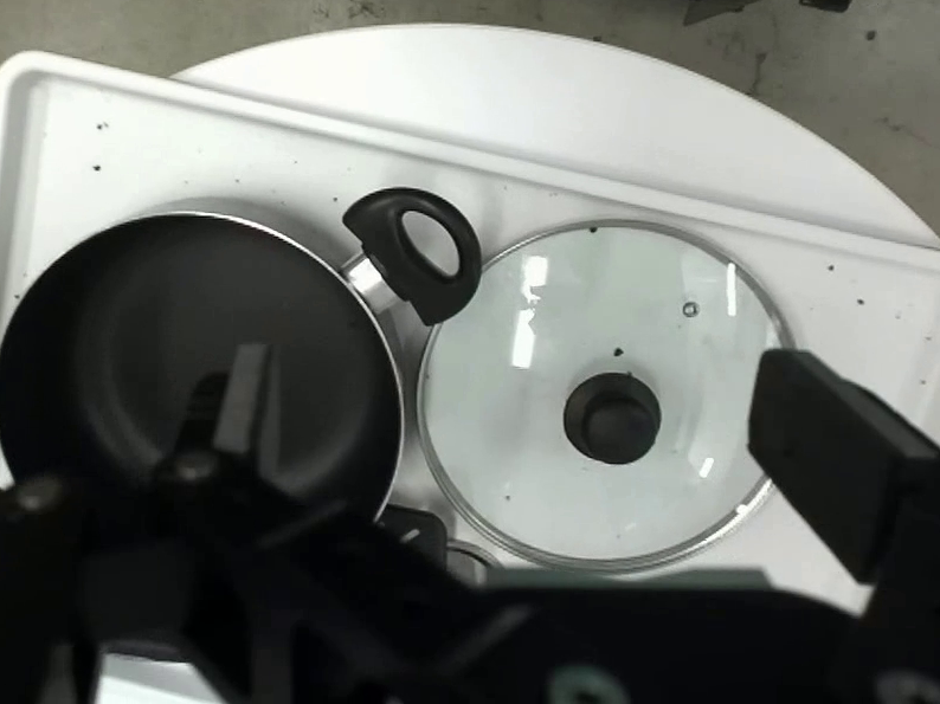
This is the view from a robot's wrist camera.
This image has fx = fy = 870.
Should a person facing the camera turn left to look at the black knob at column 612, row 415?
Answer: Yes
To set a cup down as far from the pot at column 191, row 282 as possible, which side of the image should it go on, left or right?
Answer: Right
